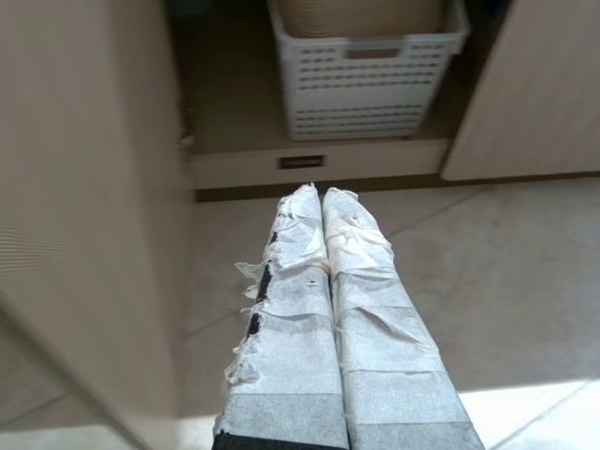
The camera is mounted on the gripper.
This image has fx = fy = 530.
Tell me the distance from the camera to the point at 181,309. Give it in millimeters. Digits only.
697
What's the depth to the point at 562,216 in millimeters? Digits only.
916
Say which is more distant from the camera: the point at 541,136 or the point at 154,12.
point at 541,136
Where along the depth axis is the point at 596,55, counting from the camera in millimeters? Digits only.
695
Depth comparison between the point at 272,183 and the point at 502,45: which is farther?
point at 272,183
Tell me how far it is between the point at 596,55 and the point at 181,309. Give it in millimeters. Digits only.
629
